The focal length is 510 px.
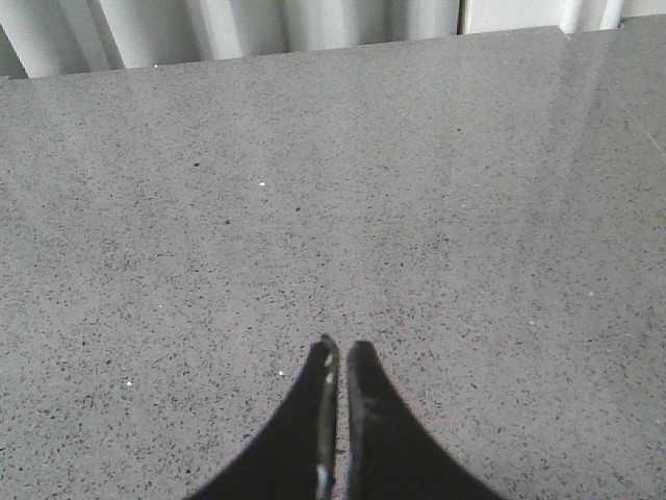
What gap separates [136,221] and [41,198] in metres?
0.106

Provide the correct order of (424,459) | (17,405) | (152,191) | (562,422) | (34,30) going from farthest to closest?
(34,30) → (152,191) → (17,405) → (562,422) → (424,459)

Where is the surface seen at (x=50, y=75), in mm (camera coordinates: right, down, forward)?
(-362, -206, 650)

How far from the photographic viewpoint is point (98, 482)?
28.5 cm

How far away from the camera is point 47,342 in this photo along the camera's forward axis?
35.5cm

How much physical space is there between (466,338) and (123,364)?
225mm

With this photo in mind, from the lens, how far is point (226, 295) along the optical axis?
371mm

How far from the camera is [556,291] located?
1.158 ft

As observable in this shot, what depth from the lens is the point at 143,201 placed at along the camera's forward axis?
1.491 ft

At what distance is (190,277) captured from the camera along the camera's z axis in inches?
15.19

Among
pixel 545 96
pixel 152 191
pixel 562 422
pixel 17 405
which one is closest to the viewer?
pixel 562 422

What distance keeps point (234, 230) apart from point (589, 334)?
0.270 metres

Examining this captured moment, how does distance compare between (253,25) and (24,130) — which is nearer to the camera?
(24,130)

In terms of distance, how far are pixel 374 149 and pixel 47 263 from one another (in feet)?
0.967

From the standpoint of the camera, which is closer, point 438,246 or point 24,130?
point 438,246

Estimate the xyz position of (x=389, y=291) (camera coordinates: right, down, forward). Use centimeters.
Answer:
(3.8, 3.7, 36.4)

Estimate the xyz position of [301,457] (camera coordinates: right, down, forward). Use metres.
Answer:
(-0.005, 0.030, 0.070)

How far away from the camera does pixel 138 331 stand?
35.4 centimetres

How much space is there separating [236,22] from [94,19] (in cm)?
16.9

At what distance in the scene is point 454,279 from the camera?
366mm

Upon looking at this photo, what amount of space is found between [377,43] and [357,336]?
0.442 m

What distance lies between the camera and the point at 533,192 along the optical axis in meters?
0.424

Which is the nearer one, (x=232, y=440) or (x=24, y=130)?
(x=232, y=440)
